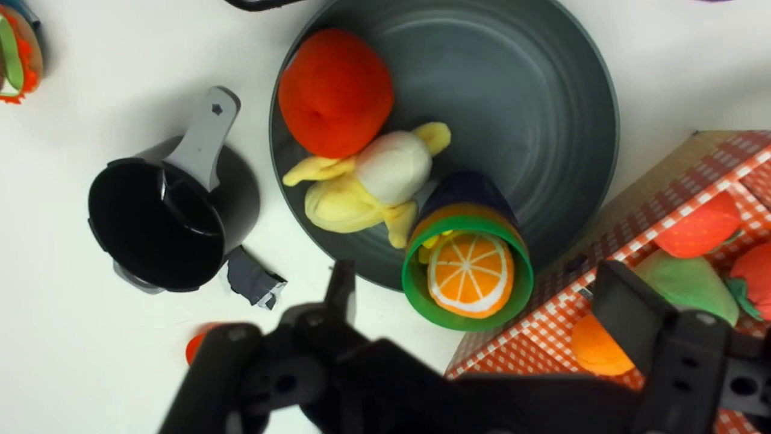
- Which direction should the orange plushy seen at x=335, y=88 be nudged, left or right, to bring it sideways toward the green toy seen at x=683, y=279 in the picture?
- Right
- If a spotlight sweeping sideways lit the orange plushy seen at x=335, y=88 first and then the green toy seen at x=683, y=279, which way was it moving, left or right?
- Right
